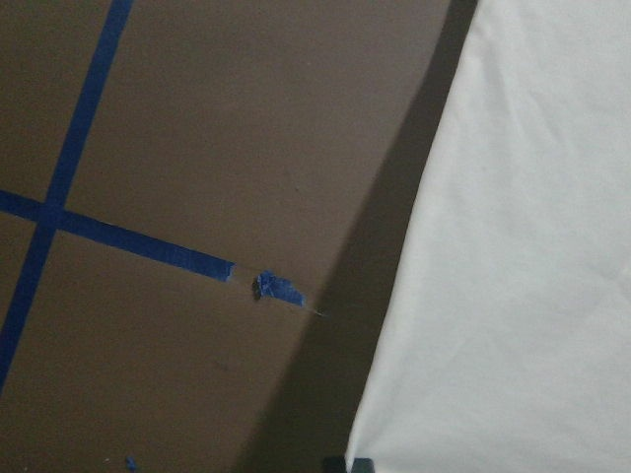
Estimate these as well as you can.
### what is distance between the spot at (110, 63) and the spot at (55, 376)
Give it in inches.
6.0

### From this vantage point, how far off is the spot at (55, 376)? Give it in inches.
8.5

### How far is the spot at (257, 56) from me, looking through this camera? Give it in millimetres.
222

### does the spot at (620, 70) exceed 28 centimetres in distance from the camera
no

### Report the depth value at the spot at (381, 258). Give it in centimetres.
21.7

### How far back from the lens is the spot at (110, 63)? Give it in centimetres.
22.2

